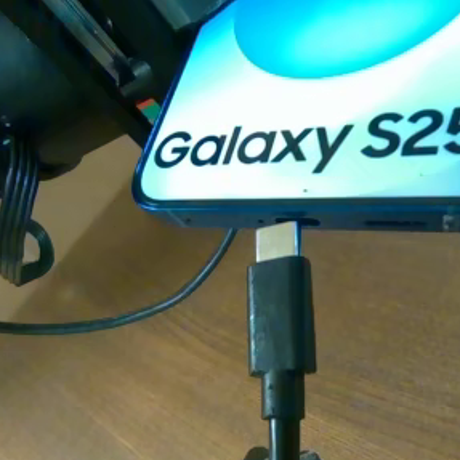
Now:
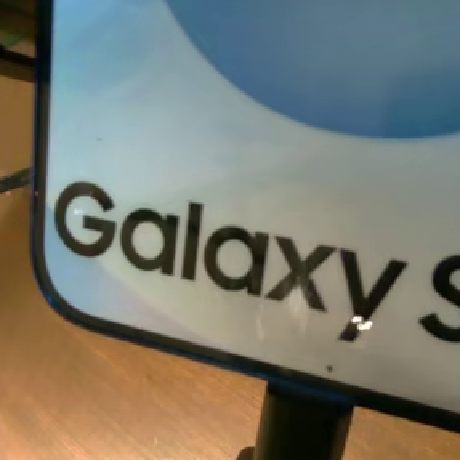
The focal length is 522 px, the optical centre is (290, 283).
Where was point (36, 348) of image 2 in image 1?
[49, 433]
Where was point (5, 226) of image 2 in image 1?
[25, 308]
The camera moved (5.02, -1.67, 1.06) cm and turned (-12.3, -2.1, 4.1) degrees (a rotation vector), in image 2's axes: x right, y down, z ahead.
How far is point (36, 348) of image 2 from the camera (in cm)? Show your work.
In image 1: (49, 433)
Lens distortion: small
Without the rotation = (49, 433) rotated by (12.3, 2.1, -4.1) degrees = (88, 331)
Disparity in x = 88 - 36 = 52 px
Pixels from centre = 88 - 290 = -202 px
Depth = (focal length * move right - pixels from centre * move ahead) / disparity = (522 * 5.02 - (-202) * 1.06) / 52 = (2620.44 - (-214.12)) / 52 = 2834.56 / 52 = 54.5 cm
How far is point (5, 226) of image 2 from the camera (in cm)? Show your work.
In image 1: (25, 308)
Lens distortion: small
Without the rotation = (25, 308) rotated by (12.3, 2.1, -4.1) degrees = (45, 214)
Disparity in x = 45 - 5 = 40 px
Pixels from centre = 45 - 290 = -245 px
Depth = (focal length * move right - pixels from centre * move ahead) / disparity = (522 * 5.02 - (-245) * 1.06) / 40 = (2620.44 - (-259.7)) / 40 = 2880.14 / 40 = 72.0 cm
